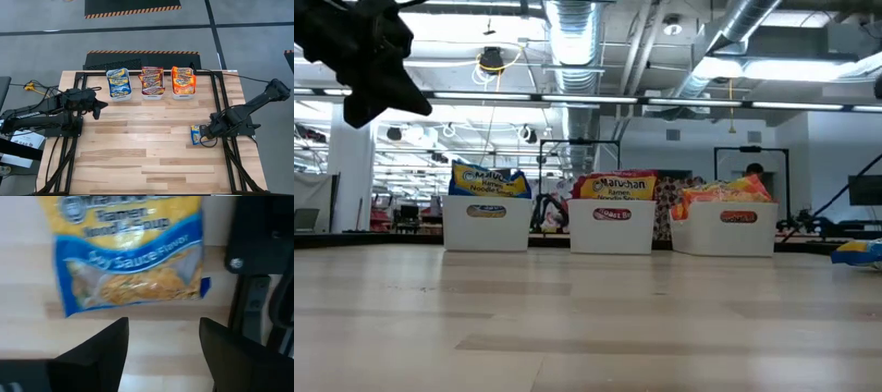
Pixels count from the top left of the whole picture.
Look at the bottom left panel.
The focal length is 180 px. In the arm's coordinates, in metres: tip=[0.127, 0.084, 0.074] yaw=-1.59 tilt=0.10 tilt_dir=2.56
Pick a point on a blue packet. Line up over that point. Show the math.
Blue packet: at (130, 261)
Spot straight below the gripper: (163, 292)
Offset right in the picture ≈ -0.028 m
Offset up in the picture ≈ 0.027 m
Picture right, in the arm's axes = (cos(yaw), sin(yaw)) = (cos(-1.59), sin(-1.59)) = (-0.019, -1.000)
Picture up, in the arm's axes = (-sin(yaw), cos(yaw)) = (1.000, -0.019)
Move = offset right · picture right + offset up · picture up = -0.028 · (-0.019, -1.000) + 0.027 · (1.000, -0.019) = (0.028, 0.027) m
Goal = tip + move = (0.127, 0.084) + (0.028, 0.027) = (0.155, 0.111) m
Length of the move = √(0.028² + 0.027²) = 0.039 m
Already lined up (within 0.02 m)? 0.039 ≥ 0.02, so no
